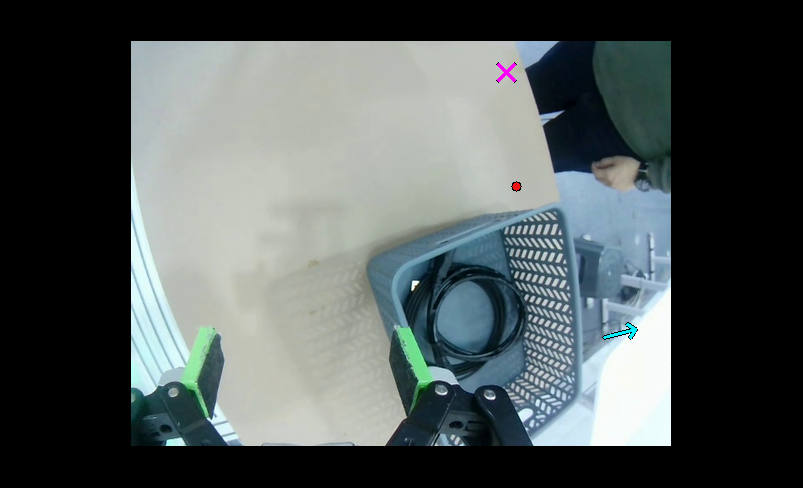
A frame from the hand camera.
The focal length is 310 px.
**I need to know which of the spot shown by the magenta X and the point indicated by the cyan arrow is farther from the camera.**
The point indicated by the cyan arrow.

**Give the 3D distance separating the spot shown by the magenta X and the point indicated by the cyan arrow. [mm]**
~704 mm.

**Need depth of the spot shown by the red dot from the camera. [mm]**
~435 mm.

